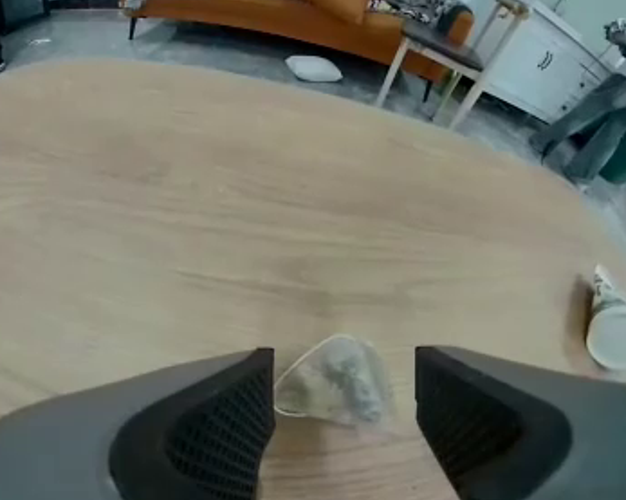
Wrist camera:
Operator: Guess how far the orange sofa near (244, 17) is from the lens. Measure in mm.
Robot: I'd say 949 mm.
Operator: Distance, the spot at (460, 186) to the orange sofa near (244, 17) (mm)?
Robot: Roughly 1289 mm.
Operator: Between the spot at (181, 69) and the spot at (450, 8), what's closest to the camera?
Robot: That's the spot at (181, 69).
